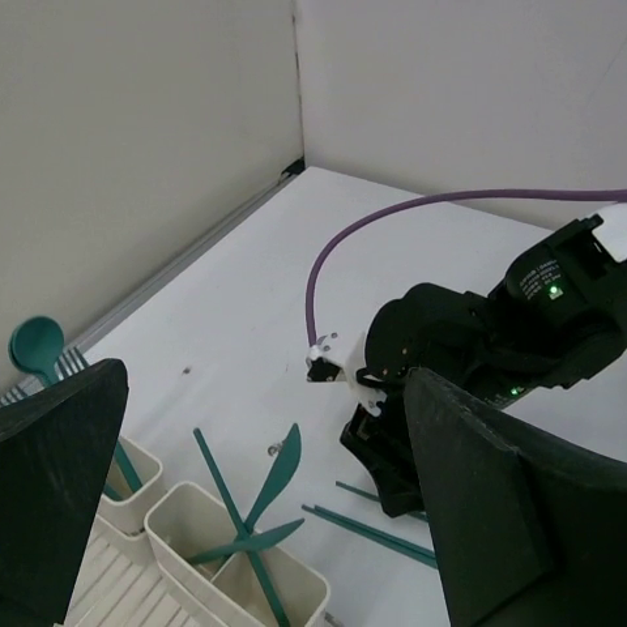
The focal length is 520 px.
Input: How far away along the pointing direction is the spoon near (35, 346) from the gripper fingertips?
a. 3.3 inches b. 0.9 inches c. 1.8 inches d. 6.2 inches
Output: d.
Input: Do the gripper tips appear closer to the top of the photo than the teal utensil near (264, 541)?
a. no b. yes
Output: b.
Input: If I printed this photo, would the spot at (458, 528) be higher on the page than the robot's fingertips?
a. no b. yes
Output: a.
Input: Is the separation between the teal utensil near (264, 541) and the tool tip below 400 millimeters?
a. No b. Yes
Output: b.
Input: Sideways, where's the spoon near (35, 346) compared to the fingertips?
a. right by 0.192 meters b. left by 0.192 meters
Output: b.
